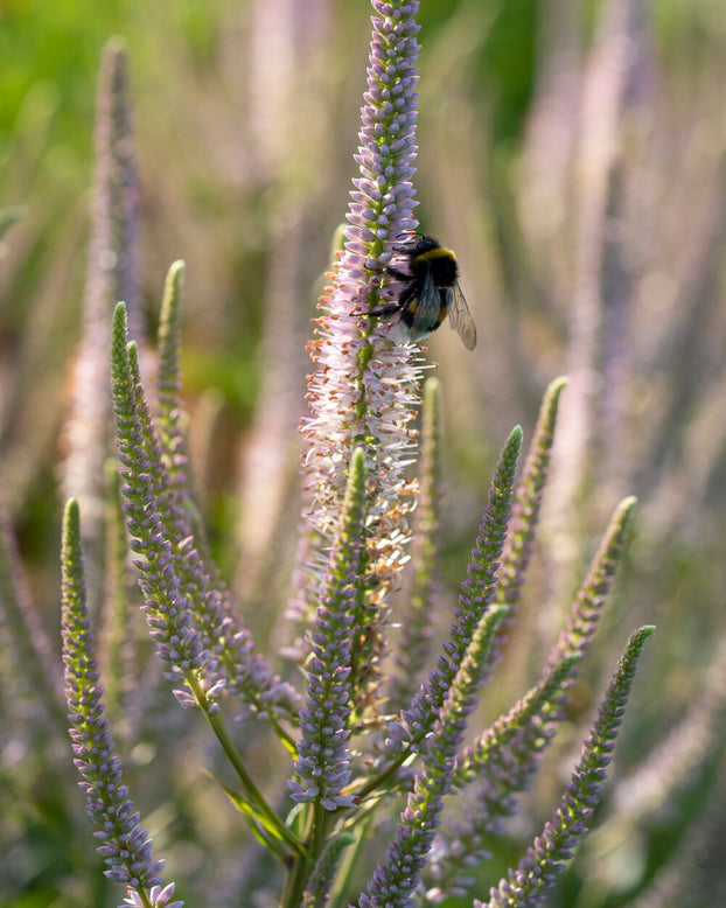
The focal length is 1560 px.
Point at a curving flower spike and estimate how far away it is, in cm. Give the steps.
Pixel: (96, 730)
Edges: (68, 502), (134, 887)
Size in pixels = √((134 - 68)² + (887 - 502)²) = 391 px
Real size ≈ 6.1 cm
Depth = focal length × real size / size in pixels = 1560 × 6.1 / 391 = 24.3 cm
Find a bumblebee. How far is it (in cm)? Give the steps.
Pixel: (428, 294)
Edges: (417, 234), (434, 330)
Size in pixels = √((434 - 417)² + (330 - 234)²) = 97 px
Real size ≈ 1.8 cm
Depth = focal length × real size / size in pixels = 1560 × 1.8 / 97 = 28.9 cm
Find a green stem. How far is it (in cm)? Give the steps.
Pixel: (243, 775)
Edges: (187, 677), (297, 852)
Size in pixels = √((297 - 187)² + (852 - 677)²) = 207 px
Real size ≈ 3.5 cm
Depth = focal length × real size / size in pixels = 1560 × 3.5 / 207 = 26.4 cm
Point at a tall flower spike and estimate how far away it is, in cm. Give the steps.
Pixel: (102, 295)
Edges: (92, 608), (120, 43)
Size in pixels = √((120 - 92)² + (608 - 43)²) = 566 px
Real size ≈ 13.6 cm
Depth = focal length × real size / size in pixels = 1560 × 13.6 / 566 = 37.5 cm
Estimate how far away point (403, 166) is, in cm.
25.1
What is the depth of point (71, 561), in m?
0.244
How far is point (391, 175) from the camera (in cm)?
25.0
